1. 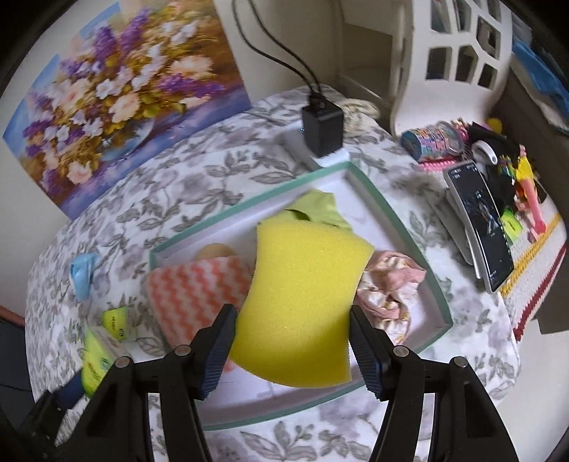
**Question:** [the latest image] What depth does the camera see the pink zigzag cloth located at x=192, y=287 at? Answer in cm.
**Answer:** about 18.6 cm

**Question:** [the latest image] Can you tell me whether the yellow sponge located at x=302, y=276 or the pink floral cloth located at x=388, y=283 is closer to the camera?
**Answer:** the yellow sponge

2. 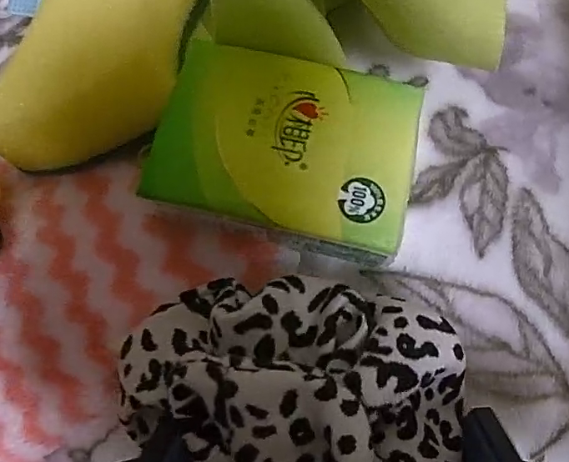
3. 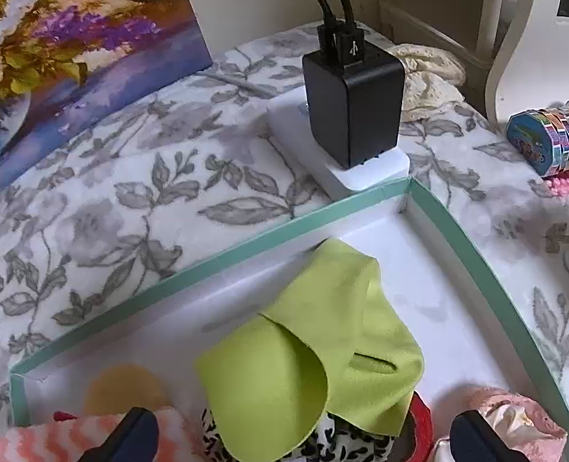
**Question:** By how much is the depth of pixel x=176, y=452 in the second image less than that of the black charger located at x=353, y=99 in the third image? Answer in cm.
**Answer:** 6.3 cm

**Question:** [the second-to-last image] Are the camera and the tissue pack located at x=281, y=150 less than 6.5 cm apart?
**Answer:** no

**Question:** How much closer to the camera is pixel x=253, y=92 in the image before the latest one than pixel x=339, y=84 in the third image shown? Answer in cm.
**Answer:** 3.4 cm

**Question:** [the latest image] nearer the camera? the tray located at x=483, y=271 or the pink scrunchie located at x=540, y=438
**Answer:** the pink scrunchie

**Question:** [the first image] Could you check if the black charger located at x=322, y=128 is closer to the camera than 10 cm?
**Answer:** no

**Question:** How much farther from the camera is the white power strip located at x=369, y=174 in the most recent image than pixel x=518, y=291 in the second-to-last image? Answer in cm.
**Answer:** 8.2 cm

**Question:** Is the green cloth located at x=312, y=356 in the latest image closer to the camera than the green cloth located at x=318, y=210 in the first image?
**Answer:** yes

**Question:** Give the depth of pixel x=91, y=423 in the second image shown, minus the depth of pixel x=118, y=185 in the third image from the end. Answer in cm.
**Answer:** -24.5 cm

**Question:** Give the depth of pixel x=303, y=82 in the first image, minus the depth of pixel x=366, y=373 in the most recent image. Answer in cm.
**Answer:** 29.8 cm

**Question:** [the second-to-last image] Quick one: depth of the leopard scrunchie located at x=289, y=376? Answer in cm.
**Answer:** about 9.5 cm

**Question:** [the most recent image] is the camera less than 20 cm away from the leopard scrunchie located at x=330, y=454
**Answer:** yes

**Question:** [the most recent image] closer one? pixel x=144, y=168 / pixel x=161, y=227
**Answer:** pixel x=161, y=227

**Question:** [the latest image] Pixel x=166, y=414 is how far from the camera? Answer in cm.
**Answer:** about 13.2 cm

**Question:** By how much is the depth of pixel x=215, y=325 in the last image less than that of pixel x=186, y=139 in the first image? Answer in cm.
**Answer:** 19.6 cm

